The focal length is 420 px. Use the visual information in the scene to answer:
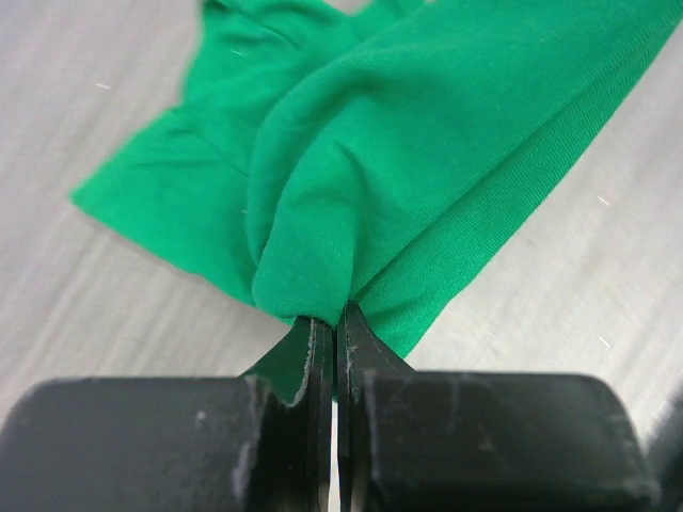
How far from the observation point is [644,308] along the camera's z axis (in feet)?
0.90

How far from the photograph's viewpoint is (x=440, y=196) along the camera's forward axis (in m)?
0.14

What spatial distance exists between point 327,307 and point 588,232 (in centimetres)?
22.8

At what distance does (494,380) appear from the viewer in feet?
0.12

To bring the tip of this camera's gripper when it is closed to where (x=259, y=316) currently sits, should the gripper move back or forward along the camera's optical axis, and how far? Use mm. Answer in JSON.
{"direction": "forward", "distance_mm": 129}

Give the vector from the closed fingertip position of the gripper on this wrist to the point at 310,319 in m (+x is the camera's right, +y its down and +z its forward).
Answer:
(-0.006, -0.001, -0.029)

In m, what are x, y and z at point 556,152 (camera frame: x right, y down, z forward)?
(0.067, -0.033, 0.129)

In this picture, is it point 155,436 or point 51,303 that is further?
point 51,303

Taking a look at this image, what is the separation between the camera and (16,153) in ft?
0.94

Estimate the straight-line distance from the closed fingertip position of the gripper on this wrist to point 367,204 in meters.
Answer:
0.04

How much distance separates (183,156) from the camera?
0.895ft

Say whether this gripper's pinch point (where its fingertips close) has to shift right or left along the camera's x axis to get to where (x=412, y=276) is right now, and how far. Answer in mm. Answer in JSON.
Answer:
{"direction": "right", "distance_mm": 27}

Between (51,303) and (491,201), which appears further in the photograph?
(51,303)

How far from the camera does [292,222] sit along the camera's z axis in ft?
0.47

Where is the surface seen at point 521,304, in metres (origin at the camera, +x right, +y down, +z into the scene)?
(0.118, 0.031, 0.276)

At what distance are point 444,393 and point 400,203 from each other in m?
0.11

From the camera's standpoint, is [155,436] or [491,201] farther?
[491,201]

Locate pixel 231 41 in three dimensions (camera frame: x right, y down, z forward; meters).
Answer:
(-0.074, -0.145, 0.278)

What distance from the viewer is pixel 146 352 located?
10.99 inches

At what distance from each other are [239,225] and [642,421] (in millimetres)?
293

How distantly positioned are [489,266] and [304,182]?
173 millimetres

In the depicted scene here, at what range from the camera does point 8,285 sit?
0.926 ft

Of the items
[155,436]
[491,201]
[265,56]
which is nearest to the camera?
[155,436]

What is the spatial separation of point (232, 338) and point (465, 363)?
0.15 meters

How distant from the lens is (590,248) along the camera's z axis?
276 mm

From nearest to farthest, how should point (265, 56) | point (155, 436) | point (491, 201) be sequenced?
point (155, 436) → point (491, 201) → point (265, 56)

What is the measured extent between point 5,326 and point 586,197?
401mm
